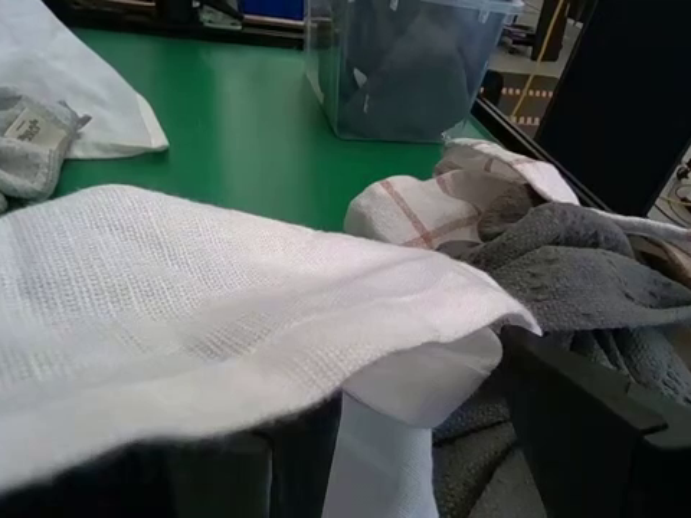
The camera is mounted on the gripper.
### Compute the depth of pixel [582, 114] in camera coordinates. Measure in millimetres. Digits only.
2216

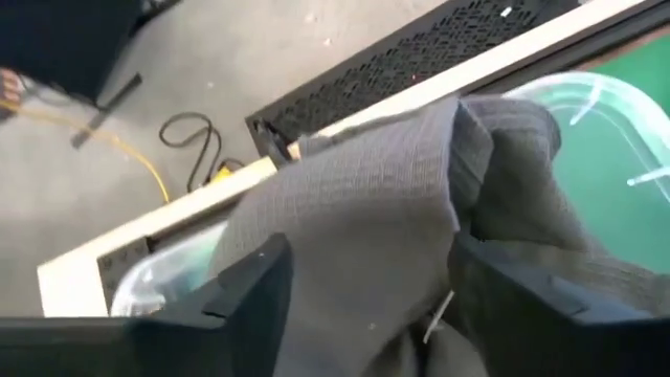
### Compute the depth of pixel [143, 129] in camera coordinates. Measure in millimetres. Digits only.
1720

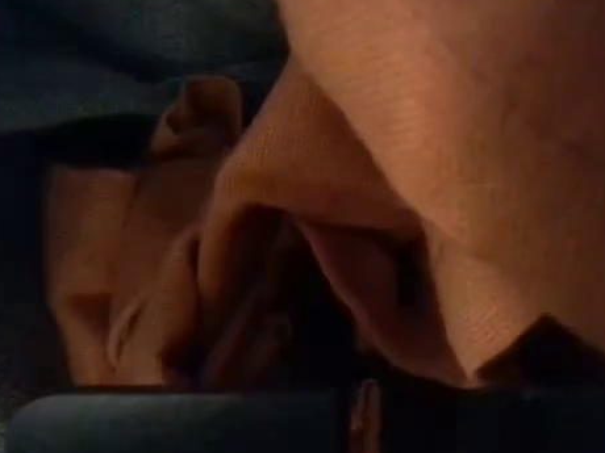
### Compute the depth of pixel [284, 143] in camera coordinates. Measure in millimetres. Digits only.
72

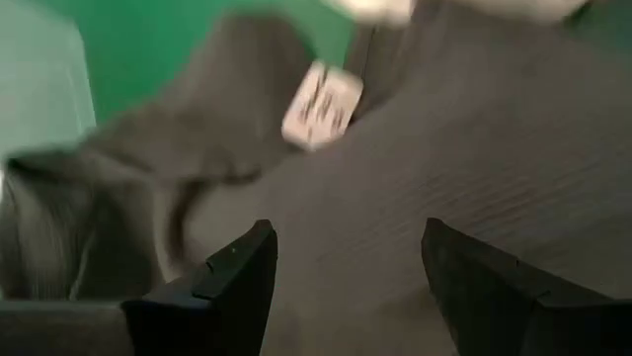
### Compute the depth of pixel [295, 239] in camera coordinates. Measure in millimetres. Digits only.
189

